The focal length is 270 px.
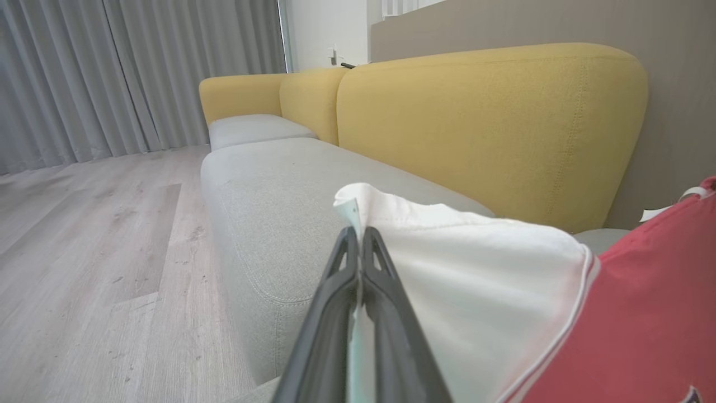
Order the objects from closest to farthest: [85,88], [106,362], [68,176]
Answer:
1. [106,362]
2. [68,176]
3. [85,88]

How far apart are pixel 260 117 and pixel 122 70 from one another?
5.303 feet

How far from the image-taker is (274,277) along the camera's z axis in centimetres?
41.9

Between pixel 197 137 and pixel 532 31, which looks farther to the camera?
pixel 197 137

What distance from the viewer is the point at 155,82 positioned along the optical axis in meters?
2.58

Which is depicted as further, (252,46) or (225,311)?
(252,46)

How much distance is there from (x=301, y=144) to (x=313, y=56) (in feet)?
5.17

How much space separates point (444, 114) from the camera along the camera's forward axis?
0.75m

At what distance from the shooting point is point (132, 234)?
122.8cm

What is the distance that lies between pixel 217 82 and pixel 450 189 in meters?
2.23

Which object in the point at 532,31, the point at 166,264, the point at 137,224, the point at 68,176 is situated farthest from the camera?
the point at 68,176

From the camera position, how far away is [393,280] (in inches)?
3.16

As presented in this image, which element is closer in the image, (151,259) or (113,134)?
(151,259)

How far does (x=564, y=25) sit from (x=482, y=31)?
282 mm

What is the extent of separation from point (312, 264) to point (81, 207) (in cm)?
189.1

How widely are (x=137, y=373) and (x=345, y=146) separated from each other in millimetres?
1144

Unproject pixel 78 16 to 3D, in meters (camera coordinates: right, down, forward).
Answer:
(-2.386, -1.690, 2.144)

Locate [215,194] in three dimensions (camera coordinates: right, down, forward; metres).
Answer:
(-0.408, -0.056, 0.778)

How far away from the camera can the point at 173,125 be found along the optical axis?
277.7cm

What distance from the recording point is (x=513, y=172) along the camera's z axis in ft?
1.98

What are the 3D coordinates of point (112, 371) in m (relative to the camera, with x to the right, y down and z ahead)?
(-0.616, 0.397, 0.652)

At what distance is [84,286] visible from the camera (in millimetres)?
915

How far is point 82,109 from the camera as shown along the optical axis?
238.4cm
